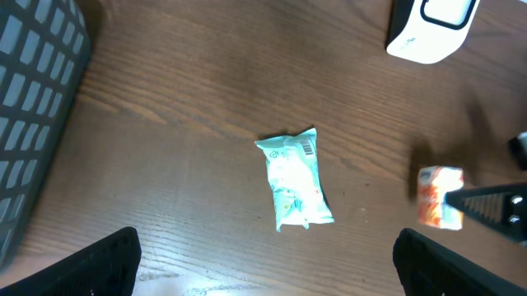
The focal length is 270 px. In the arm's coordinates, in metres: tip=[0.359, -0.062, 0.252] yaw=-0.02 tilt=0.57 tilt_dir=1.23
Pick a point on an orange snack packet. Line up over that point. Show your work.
Orange snack packet: pixel (440, 180)
Where the gripper would land: (225, 190)
Offset right in the image ≈ 0.268 m
Offset up in the image ≈ 0.015 m
Image right, in the arm's axes = (cos(yaw), sin(yaw)) = (cos(-0.02), sin(-0.02)) = (1.000, -0.020)
Image up, in the arm's axes = (-sin(yaw), cos(yaw)) = (0.020, 1.000)
Move = offset right × image right + offset up × image up = 0.268 × (1.000, -0.020) + 0.015 × (0.020, 1.000) = (0.268, 0.010) m
New position = tip + move = (0.359, -0.062) + (0.268, 0.010) = (0.627, -0.052) m
Length of the move = √(0.268² + 0.010²) = 0.268 m
Lined up already (within 0.02 m)? 0.268 ≥ 0.02, so no
